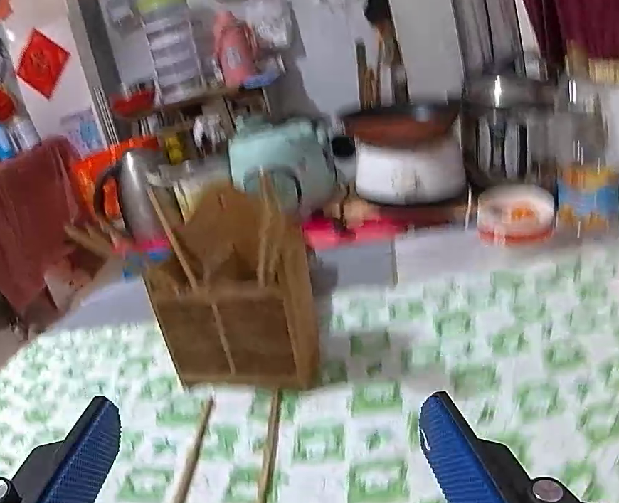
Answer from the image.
* **pixel (613,48) camera depth:** 57.1 centimetres
* **pixel (112,329) distance from viewpoint:** 60.9 centimetres
* **pixel (94,160) distance from viewpoint:** 189.4 centimetres
* **less depth (pixel (405,493) vs pixel (302,33)):** pixel (405,493)
* **closer to camera (pixel (262,6) vs pixel (281,501)):** pixel (281,501)
* **estimated 3D distance, pixel (281,501) to pixel (613,48):** 83.0 centimetres
* **range pixel (94,160) to pixel (405,493):** 205.2 centimetres
